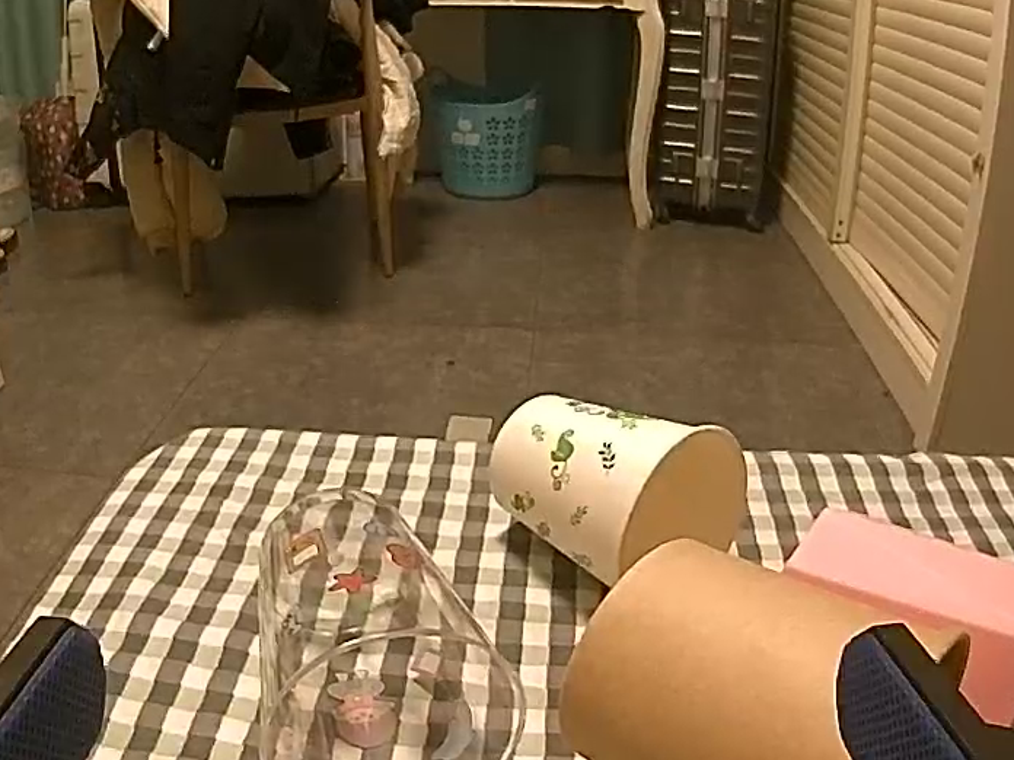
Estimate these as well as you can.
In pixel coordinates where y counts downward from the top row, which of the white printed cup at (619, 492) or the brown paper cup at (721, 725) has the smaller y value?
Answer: the white printed cup
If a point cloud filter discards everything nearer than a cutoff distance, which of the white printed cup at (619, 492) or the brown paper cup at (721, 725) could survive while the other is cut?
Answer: the white printed cup
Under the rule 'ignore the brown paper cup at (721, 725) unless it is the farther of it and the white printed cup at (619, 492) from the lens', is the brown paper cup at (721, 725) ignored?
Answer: yes
